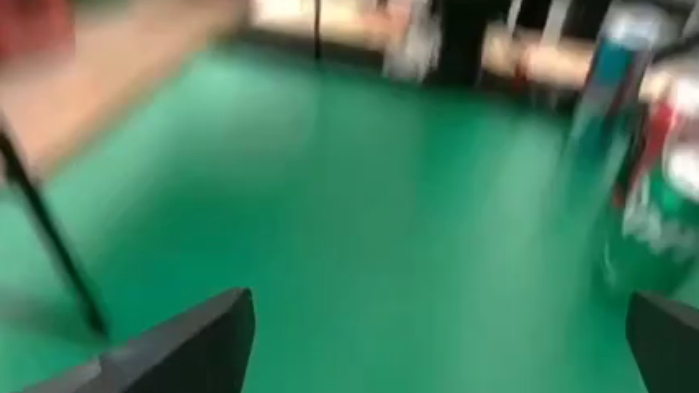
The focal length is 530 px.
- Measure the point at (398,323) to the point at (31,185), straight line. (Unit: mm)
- 246 millimetres
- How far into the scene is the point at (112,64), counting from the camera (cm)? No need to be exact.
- 36 centimetres
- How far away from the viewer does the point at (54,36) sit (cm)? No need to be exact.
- 36 centimetres
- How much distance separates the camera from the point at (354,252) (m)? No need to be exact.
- 0.44 metres
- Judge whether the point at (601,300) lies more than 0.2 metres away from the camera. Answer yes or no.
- yes
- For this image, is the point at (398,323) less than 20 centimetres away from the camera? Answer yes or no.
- no
